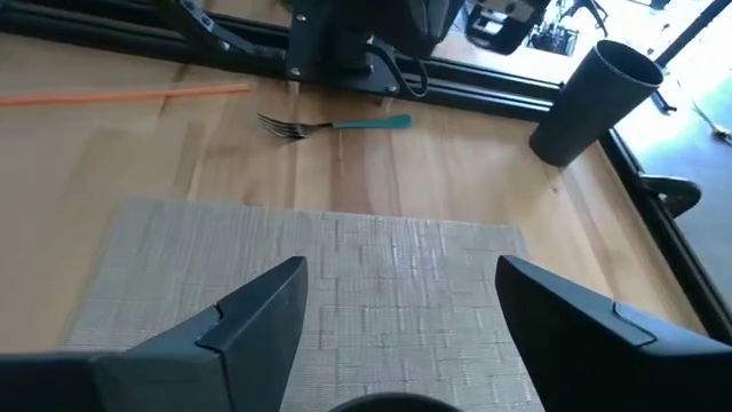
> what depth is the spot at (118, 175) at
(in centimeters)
30.3 cm
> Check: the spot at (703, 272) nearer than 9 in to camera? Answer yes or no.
no
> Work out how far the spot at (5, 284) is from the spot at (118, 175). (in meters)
0.103 m
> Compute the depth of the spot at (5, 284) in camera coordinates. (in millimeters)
239 mm
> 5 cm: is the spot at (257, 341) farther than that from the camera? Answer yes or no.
yes
